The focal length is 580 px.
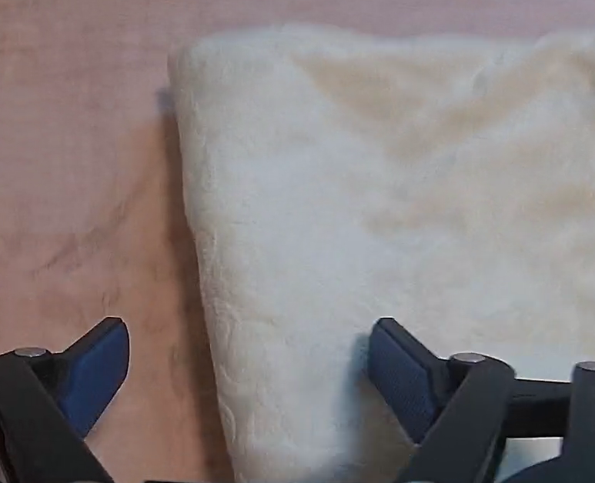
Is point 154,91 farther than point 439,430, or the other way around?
point 154,91

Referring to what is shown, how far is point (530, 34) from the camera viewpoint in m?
0.38

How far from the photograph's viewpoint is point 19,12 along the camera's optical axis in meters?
0.37

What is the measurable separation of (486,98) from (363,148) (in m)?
0.07

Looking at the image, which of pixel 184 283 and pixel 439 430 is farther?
pixel 184 283

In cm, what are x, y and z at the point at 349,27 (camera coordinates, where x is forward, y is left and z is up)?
(36.2, -3.5, 13.8)

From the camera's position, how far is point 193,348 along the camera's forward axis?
0.20 metres

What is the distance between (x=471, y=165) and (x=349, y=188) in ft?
0.18

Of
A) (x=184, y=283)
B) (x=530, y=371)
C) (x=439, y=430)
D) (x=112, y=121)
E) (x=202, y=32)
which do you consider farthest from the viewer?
(x=202, y=32)

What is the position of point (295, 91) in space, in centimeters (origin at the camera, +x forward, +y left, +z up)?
(23.3, 0.0, 6.1)

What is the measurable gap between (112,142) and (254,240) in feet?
0.41

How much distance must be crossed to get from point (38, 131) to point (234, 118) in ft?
0.41

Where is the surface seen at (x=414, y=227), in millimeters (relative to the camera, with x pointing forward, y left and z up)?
(209, -42, 5)

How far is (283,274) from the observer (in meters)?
0.18

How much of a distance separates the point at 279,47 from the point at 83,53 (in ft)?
0.50

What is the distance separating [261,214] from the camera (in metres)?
0.20

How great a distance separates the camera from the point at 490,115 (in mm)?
241

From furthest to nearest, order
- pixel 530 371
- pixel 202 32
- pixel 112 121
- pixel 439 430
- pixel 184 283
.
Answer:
pixel 202 32, pixel 112 121, pixel 184 283, pixel 530 371, pixel 439 430

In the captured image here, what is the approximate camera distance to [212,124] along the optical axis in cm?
22.1

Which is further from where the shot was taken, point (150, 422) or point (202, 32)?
point (202, 32)

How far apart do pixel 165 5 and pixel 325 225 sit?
25.3 centimetres

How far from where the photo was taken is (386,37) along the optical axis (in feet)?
1.17

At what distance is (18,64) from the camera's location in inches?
12.65
